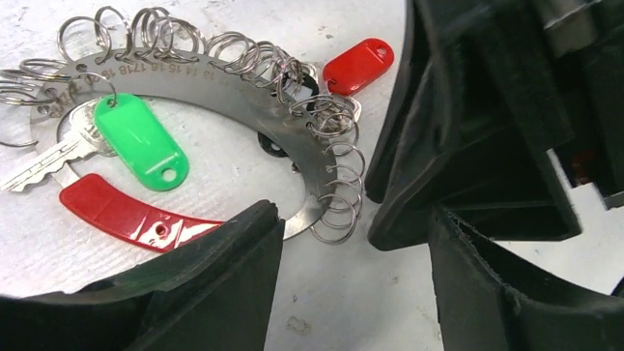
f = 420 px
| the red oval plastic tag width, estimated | 2 cm |
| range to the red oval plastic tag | 24 cm |
